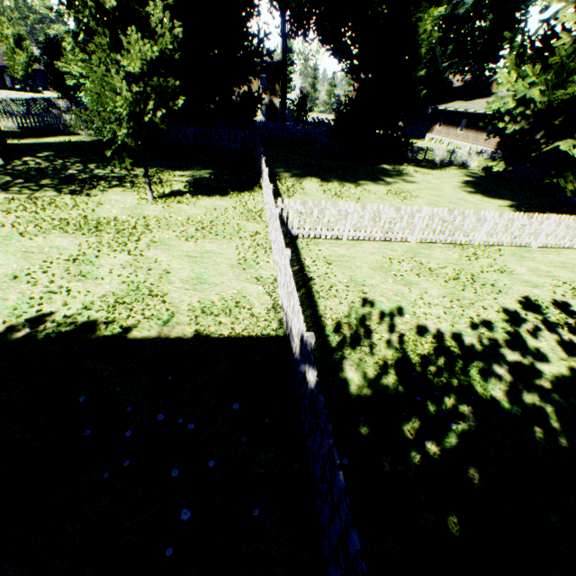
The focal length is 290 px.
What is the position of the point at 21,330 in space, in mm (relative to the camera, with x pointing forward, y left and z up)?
(5156, 4778, -765)

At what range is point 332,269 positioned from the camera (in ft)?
26.6

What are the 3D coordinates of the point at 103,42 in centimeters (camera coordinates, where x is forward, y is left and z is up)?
(790, 507, 673)

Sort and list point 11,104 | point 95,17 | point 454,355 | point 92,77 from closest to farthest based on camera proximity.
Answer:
point 454,355
point 95,17
point 92,77
point 11,104

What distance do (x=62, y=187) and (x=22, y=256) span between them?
686 cm

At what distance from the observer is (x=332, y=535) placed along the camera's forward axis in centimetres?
260

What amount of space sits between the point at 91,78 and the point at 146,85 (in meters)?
1.88

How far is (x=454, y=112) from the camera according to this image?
1486 inches

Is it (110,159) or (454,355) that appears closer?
(454,355)

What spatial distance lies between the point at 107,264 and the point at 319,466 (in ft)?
22.6

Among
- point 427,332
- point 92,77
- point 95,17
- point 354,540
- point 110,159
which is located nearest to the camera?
point 354,540

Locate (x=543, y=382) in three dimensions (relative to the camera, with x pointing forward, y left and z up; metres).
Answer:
(5.30, -4.70, -1.75)

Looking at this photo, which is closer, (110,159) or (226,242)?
(226,242)

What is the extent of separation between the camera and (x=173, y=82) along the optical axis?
28.5ft

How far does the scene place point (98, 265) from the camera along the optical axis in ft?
23.5

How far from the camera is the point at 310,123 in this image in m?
48.8

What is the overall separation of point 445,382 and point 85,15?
12.8m

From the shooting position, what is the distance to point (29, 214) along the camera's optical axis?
9.06 m

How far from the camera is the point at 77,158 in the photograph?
15945 mm

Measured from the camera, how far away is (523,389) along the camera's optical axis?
5.14 m

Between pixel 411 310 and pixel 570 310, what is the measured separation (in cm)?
443

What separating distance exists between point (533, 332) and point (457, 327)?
1789 millimetres
